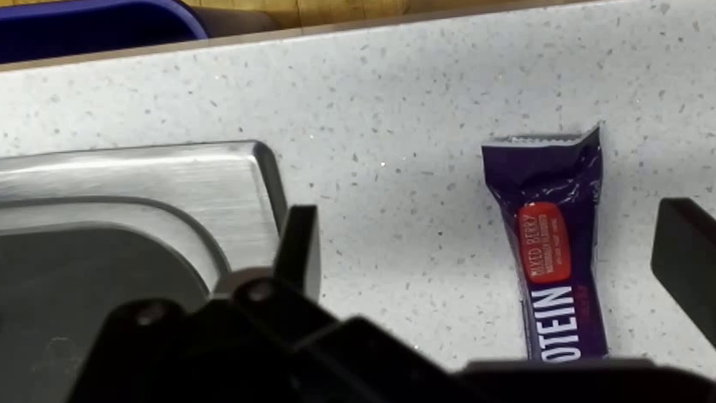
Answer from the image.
Which of the spot at pixel <673, 212> and the spot at pixel <26, 303> is at the greater distance from the camera? Answer: The spot at pixel <26, 303>
how far is the spot at pixel <26, 303> from the spot at pixel <673, 212> in real life
Report lengths in m. Answer: 0.32 m
Depth-wise, the spot at pixel <30, 233> or the spot at pixel <192, 96>: which comes first? Answer: The spot at pixel <192, 96>
